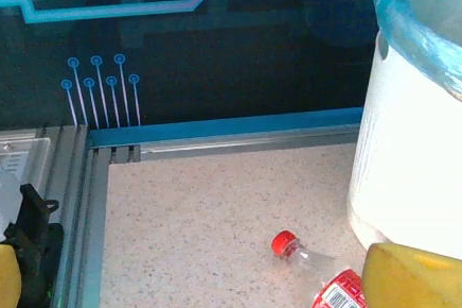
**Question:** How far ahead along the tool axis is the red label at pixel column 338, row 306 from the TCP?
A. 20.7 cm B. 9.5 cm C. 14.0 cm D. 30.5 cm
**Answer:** A

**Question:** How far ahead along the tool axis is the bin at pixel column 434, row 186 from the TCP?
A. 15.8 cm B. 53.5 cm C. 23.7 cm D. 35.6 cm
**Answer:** C

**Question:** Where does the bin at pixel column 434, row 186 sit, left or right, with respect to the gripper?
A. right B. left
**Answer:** A

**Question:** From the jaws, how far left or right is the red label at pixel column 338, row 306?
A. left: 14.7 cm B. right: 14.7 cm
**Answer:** B

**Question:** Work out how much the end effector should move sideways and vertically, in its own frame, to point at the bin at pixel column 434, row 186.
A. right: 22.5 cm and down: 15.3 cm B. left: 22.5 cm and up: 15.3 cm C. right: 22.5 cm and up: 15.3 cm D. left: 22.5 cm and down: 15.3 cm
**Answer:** A

